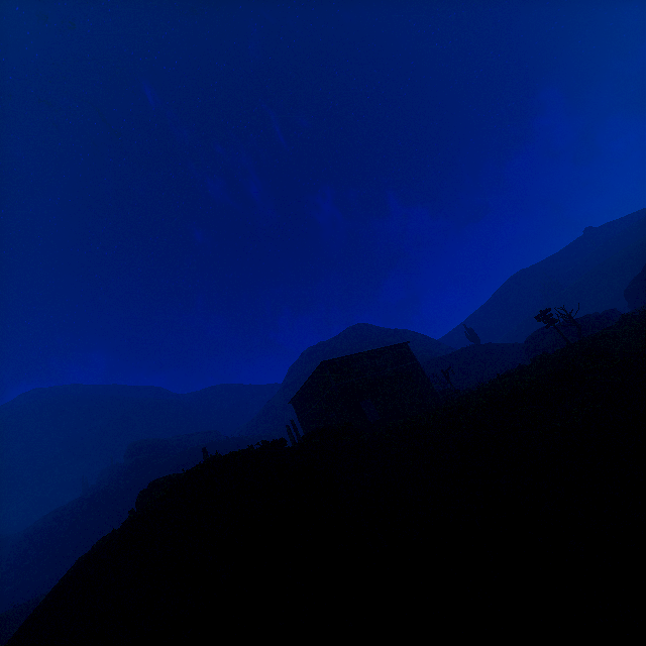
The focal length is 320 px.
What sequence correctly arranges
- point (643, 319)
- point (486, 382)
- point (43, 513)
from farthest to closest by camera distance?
point (43, 513), point (486, 382), point (643, 319)

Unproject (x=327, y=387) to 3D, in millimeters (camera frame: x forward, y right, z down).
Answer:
(26375, 371, 5234)

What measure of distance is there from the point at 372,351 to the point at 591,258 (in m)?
81.6

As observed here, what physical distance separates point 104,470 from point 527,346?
234 ft

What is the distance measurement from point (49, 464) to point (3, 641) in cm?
6233

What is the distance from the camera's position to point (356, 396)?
84.8ft

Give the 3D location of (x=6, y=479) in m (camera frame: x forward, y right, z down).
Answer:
(69.62, -68.21, 33.83)

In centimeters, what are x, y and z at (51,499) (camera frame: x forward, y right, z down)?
(6388, -5360, 3483)

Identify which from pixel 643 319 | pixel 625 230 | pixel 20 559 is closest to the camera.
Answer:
pixel 643 319

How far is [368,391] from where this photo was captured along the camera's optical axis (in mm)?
26641

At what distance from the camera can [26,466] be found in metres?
72.6

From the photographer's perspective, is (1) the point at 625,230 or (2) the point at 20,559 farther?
(1) the point at 625,230

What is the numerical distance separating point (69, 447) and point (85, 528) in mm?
46915

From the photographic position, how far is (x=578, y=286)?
213ft

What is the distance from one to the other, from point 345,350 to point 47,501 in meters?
66.1

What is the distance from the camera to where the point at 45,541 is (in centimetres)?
4288

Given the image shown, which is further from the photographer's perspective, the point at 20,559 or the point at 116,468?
the point at 116,468

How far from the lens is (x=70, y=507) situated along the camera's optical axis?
4678 cm

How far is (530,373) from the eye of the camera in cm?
1809

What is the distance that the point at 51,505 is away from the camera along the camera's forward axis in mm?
62656

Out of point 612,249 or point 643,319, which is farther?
point 612,249

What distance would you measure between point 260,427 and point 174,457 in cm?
2339

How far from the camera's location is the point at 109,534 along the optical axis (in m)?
12.6
